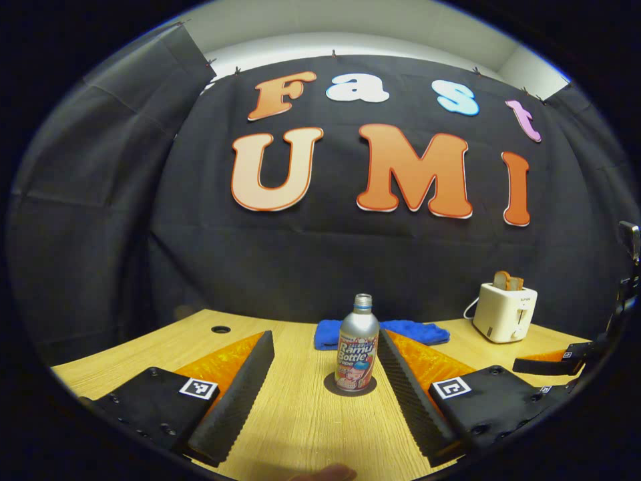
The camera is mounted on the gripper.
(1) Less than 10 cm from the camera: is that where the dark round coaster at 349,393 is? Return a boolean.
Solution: False
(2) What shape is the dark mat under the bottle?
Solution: The dark mat under the bottle is round.
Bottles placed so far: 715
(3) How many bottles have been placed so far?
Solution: So far, 715 bottles have been placed.
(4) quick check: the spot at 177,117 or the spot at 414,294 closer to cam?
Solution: I'd say the spot at 414,294.
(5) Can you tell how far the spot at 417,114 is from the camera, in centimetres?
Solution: It's roughly 53.1 cm from the lens.
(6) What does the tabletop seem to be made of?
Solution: The tabletop seems to be made of light-coloured wood.
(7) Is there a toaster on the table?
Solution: Yes, there is.
